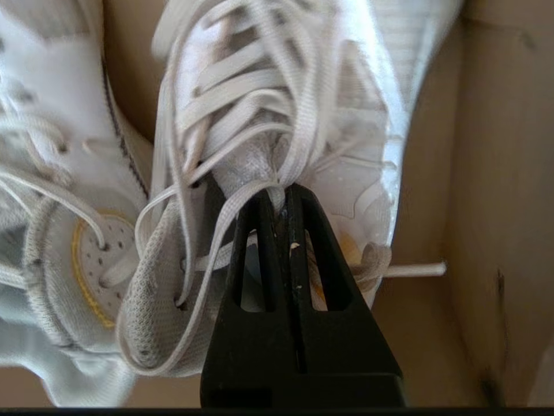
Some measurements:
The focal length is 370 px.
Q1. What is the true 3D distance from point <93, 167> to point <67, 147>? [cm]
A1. 1.4 centimetres.

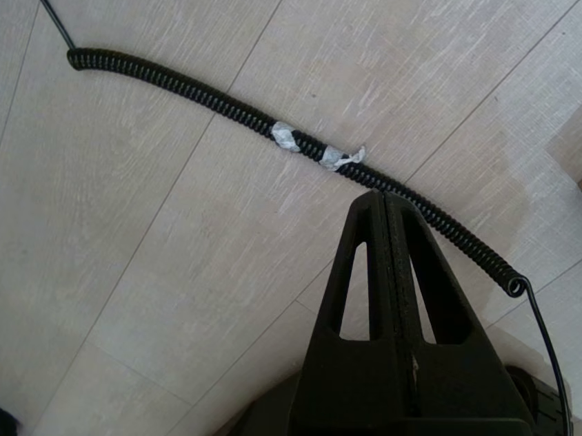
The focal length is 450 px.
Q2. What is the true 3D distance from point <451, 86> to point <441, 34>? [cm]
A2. 4.5 centimetres.

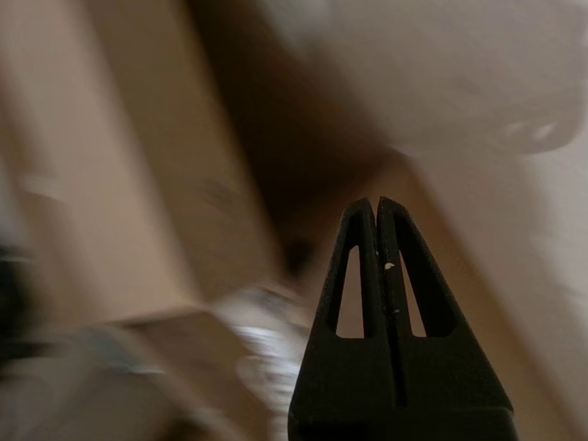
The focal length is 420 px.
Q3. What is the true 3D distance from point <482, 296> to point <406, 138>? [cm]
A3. 11.5 centimetres.

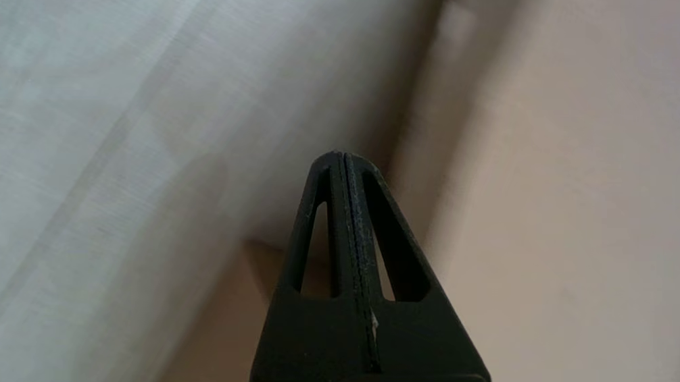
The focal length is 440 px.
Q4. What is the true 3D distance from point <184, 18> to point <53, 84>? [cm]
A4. 7.5 centimetres.

